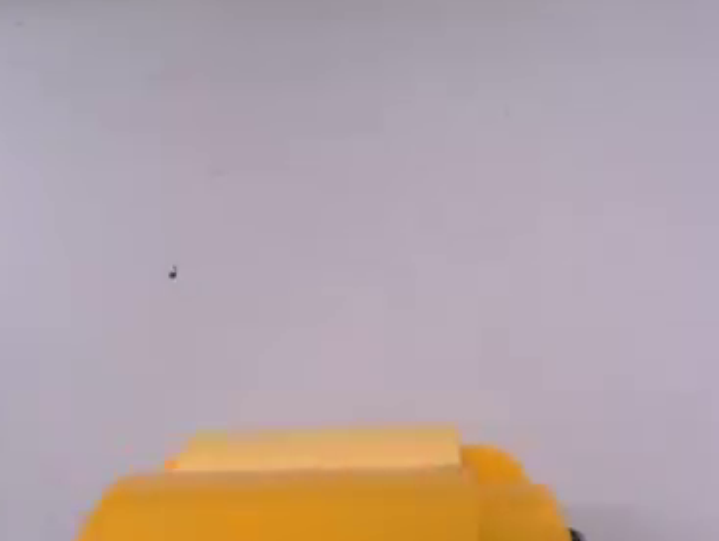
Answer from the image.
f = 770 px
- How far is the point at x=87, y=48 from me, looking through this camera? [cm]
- 21.2 cm
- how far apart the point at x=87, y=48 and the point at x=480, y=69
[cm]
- 10.7 cm
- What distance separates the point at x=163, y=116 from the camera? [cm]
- 18.8 cm
